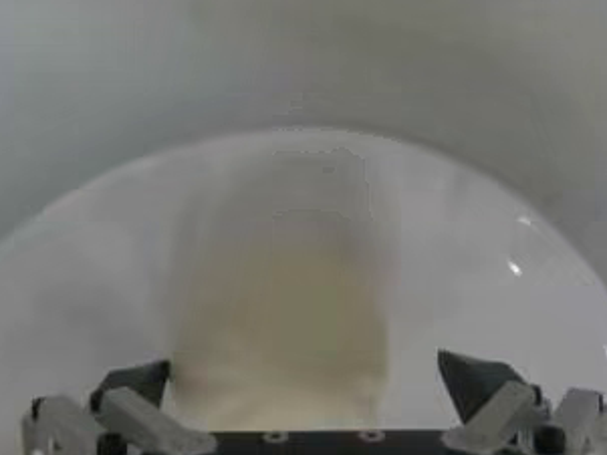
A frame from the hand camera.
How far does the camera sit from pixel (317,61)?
approximately 25.9 centimetres

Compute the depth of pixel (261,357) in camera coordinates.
approximately 26.1 centimetres

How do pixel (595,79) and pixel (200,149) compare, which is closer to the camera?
pixel (200,149)

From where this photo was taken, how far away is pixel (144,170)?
approximately 21.4 centimetres

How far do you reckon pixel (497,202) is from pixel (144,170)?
approximately 13.4 centimetres

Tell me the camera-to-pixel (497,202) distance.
approximately 25.8 centimetres

